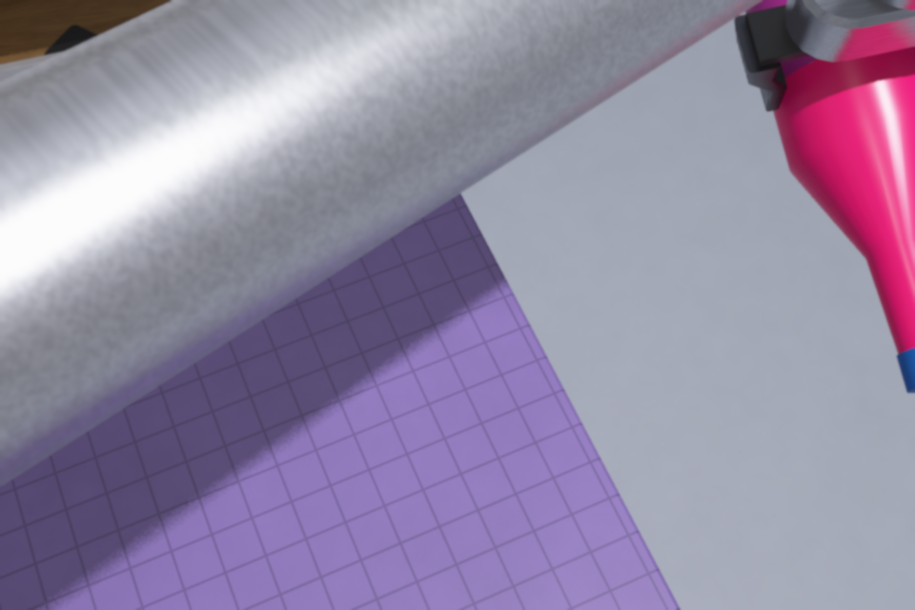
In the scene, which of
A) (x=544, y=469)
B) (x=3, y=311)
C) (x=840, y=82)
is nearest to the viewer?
(x=3, y=311)

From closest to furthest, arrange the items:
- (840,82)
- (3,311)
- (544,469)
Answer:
(3,311)
(840,82)
(544,469)

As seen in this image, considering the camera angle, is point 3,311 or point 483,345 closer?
point 3,311

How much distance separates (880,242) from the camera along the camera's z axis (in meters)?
0.533

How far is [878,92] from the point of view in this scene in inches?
20.58

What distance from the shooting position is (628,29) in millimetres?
221

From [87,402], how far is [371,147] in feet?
0.193

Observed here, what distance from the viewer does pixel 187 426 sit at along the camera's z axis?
1.918ft

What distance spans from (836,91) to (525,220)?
1.108 meters

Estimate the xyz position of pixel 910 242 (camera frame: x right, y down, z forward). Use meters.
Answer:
(0.201, -0.028, 0.528)

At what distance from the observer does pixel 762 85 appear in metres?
0.521

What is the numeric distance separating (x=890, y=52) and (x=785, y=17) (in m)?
0.065

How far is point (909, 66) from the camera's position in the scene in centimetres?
52.7

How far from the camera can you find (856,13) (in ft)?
1.508

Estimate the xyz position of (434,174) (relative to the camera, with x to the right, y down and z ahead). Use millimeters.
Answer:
(-4, -22, 203)

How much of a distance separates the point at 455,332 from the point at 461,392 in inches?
1.33

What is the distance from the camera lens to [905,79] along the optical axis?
1.721 feet

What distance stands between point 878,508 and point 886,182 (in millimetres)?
1013

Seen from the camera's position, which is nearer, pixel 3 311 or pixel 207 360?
pixel 3 311

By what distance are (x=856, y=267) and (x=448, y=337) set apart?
3.709ft

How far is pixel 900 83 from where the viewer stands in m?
0.524

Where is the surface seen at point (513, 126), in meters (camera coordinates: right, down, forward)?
(0.010, -0.032, 0.212)
